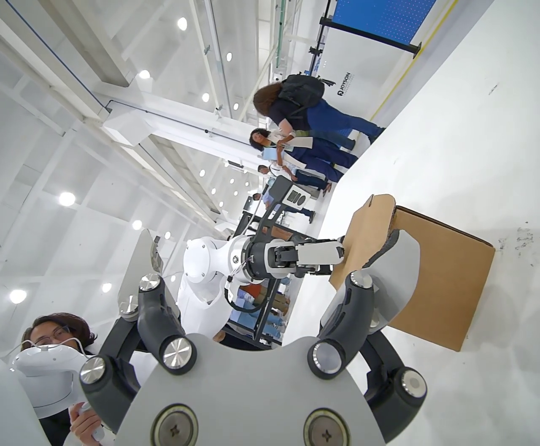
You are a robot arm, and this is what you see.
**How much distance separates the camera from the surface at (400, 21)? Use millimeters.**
Approximately 1916 mm.

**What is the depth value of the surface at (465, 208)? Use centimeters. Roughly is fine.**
Approximately 17 cm.

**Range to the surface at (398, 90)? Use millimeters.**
Approximately 2320 mm.

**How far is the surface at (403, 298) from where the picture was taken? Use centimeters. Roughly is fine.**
Approximately 7 cm.

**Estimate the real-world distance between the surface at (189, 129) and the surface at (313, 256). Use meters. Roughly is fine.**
Approximately 2.92 m.

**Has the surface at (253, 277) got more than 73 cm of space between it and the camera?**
No.

